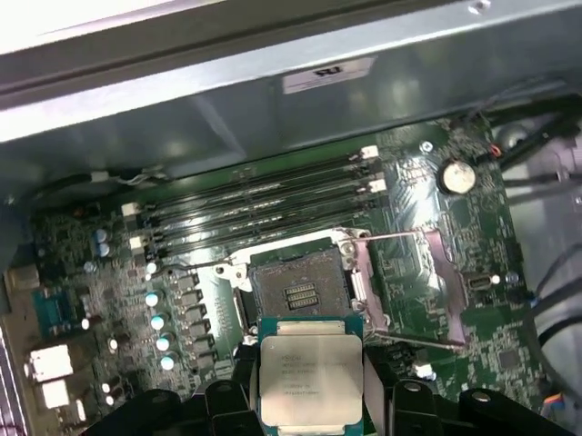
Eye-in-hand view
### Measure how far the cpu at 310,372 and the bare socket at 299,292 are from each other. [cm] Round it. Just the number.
9

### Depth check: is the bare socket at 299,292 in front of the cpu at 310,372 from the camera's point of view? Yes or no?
no

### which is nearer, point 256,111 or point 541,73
point 256,111

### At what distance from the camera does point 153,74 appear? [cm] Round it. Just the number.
8

